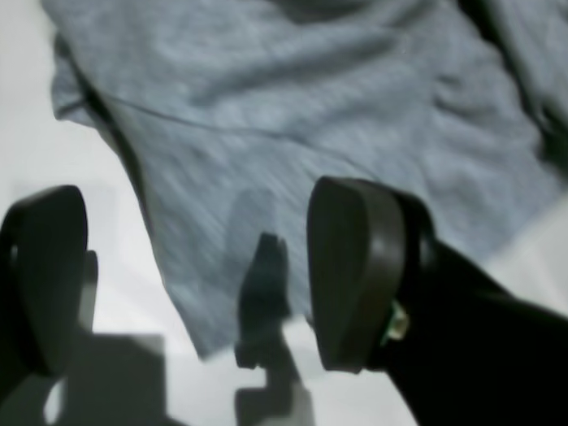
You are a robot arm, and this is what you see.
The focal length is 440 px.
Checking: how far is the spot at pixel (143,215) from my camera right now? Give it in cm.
16.9 cm
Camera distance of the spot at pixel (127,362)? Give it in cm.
15.2 cm
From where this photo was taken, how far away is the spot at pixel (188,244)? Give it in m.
0.163 m
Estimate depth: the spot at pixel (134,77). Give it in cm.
15.9 cm
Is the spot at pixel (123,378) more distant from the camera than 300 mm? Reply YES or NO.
NO
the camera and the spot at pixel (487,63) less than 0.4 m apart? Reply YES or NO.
YES
